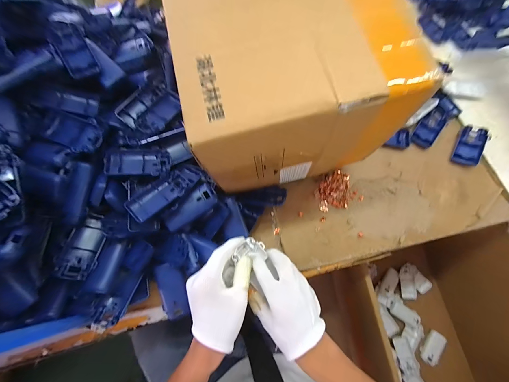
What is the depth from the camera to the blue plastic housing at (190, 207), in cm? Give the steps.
Edges: (168, 229), (214, 189)
Physical span across the view ≈ 10.3 cm
Span in pixels = √((214 − 168)² + (229 − 189)²) = 61 px
Focal length ≈ 230 px
Depth = focal length × physical span ÷ span in pixels = 230 × 10.3 ÷ 61 = 38.8 cm
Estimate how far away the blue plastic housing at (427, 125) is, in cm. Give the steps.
Edges: (442, 108), (417, 146)
Physical span across the view ≈ 9.8 cm
Span in pixels = √((442 − 417)² + (146 − 108)²) = 45 px
Depth = focal length × physical span ÷ span in pixels = 230 × 9.8 ÷ 45 = 50.1 cm
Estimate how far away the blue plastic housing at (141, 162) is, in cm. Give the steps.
Edges: (104, 162), (171, 162)
Physical span across the view ≈ 11.3 cm
Span in pixels = 171 − 104 = 67 px
Depth = focal length × physical span ÷ span in pixels = 230 × 11.3 ÷ 67 = 38.8 cm
